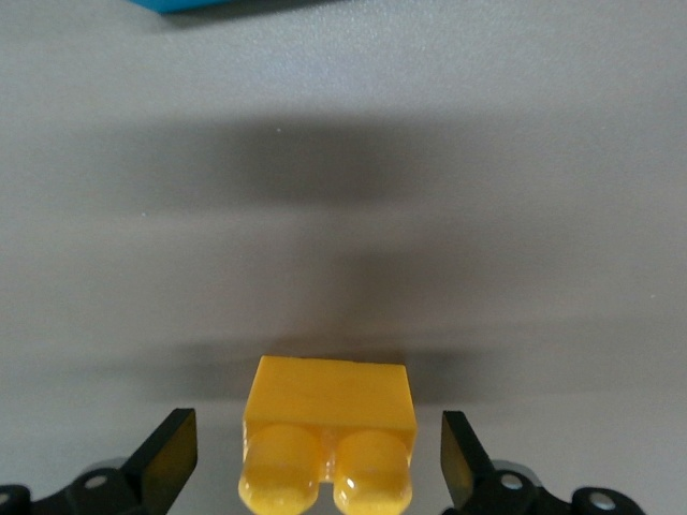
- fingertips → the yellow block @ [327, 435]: 0.7 inches
